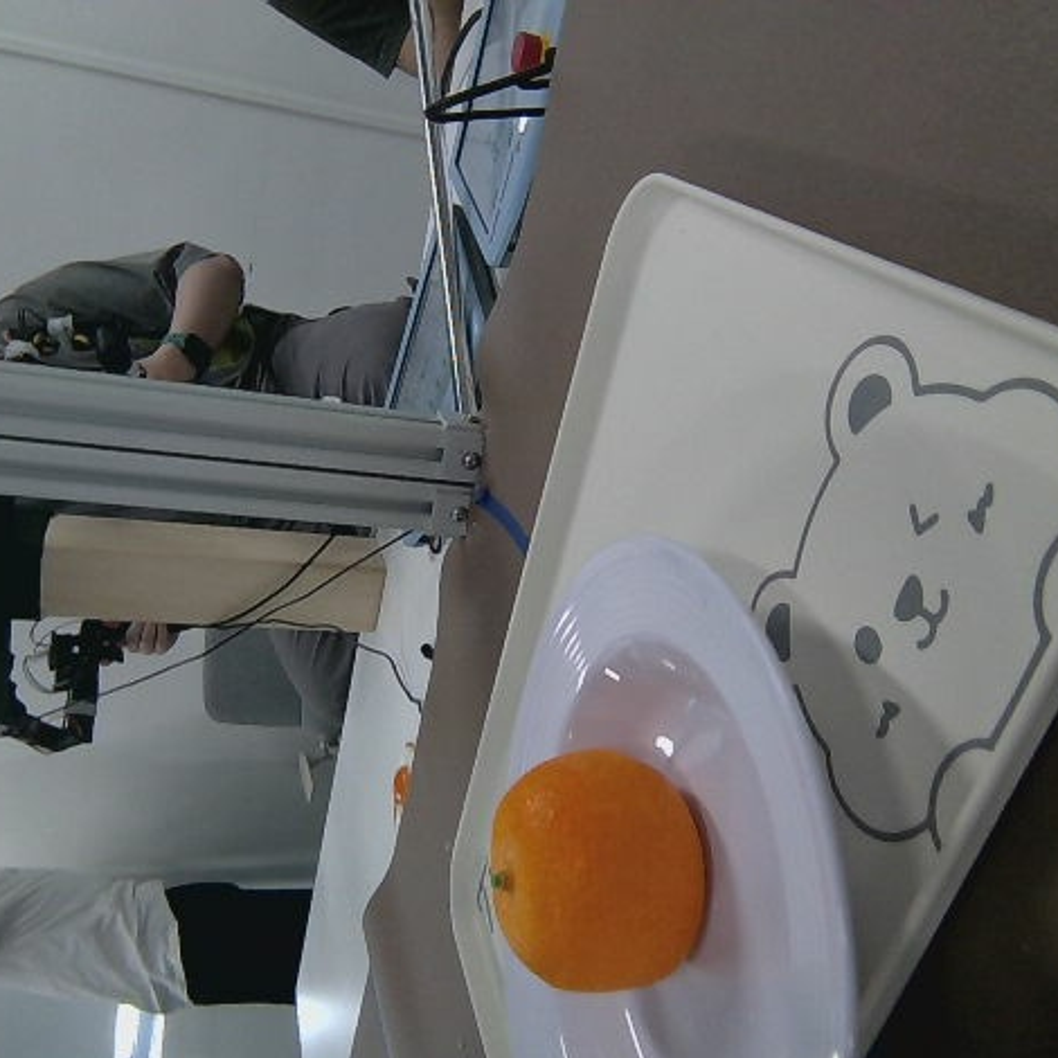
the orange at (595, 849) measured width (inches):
2.5
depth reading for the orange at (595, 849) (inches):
12.0
